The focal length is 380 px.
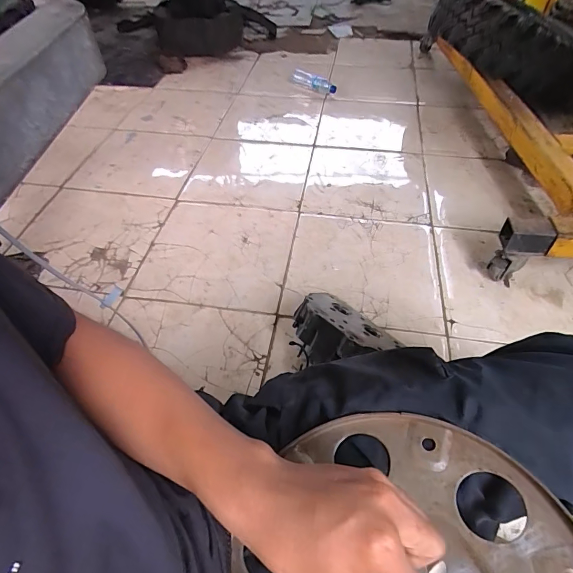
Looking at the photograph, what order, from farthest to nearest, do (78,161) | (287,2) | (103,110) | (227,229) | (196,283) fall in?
(287,2), (103,110), (78,161), (227,229), (196,283)

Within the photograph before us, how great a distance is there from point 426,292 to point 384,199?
0.38m

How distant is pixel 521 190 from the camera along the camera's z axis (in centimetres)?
124.2

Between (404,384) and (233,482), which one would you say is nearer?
(233,482)

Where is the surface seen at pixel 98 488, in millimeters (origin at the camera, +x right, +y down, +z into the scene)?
(-114, 123, 232)

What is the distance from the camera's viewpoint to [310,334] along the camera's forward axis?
2.517ft

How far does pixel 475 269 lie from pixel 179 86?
142.5 centimetres

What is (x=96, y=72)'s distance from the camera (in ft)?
2.10

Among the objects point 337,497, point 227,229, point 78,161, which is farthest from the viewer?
point 78,161

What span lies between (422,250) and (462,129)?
2.163 feet

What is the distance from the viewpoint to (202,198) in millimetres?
1283

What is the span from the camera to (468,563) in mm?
270

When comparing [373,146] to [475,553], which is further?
[373,146]

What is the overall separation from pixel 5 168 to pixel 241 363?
57.1 centimetres

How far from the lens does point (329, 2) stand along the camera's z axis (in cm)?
220.4

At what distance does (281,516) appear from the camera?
237mm

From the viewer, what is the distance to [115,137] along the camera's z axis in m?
1.49

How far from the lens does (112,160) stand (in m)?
1.39

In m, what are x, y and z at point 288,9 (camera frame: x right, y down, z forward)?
(0.012, -1.588, 2.195)

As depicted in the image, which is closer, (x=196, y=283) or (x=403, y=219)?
(x=196, y=283)

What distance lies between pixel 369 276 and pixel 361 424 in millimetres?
757

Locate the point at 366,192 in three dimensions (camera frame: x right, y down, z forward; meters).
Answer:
(0.254, -0.296, 1.211)

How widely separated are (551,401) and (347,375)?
17.4cm
